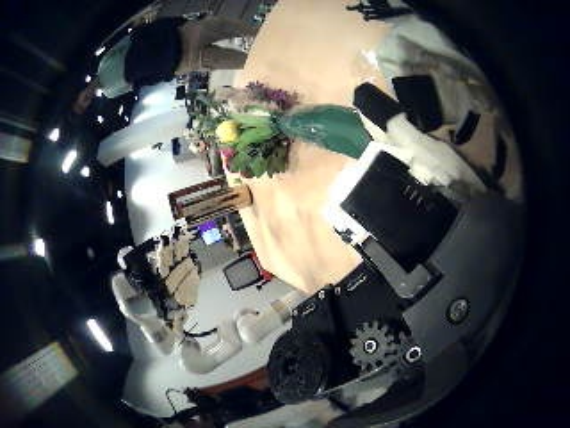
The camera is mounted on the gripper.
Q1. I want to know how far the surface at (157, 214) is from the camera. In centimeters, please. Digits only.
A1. 292.0

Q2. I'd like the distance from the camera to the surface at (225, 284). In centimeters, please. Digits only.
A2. 202.3

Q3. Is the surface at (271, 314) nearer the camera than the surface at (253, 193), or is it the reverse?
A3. surface at (271, 314)

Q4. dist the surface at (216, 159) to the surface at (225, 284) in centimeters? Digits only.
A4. 269.4

